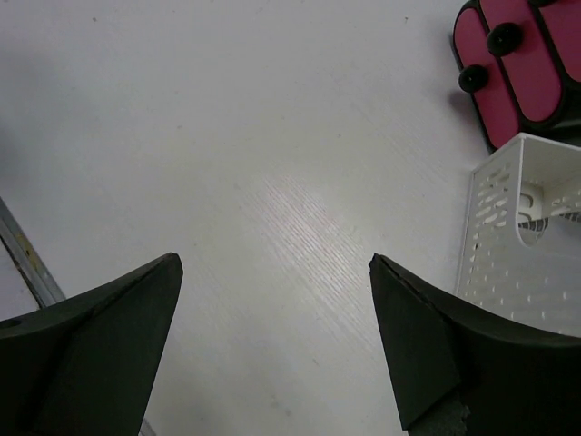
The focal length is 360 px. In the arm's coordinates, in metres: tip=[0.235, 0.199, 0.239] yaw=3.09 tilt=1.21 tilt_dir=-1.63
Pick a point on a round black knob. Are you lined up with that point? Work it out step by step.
Round black knob: pixel (505, 38)
Where the gripper would land if it went straight down: (278, 309)
Offset right in the picture ≈ 0.215 m
Offset up in the picture ≈ 0.250 m
Picture right, in the arm's axes = (cos(yaw), sin(yaw)) = (cos(3.09), sin(3.09)) = (-0.999, 0.052)
Picture up, in the arm's axes = (-sin(yaw), cos(yaw)) = (-0.052, -0.999)
Move = offset right * picture right + offset up * picture up = 0.215 * (-0.999, 0.052) + 0.250 * (-0.052, -0.999) = (-0.228, -0.239) m
New position = tip + move = (0.235, 0.199) + (-0.228, -0.239) = (0.007, -0.040) m
Length of the move = sqrt((-0.228)^2 + (-0.239)^2) = 0.330 m
Lined up (within 0.02 m)? 0.330 >= 0.02, so no
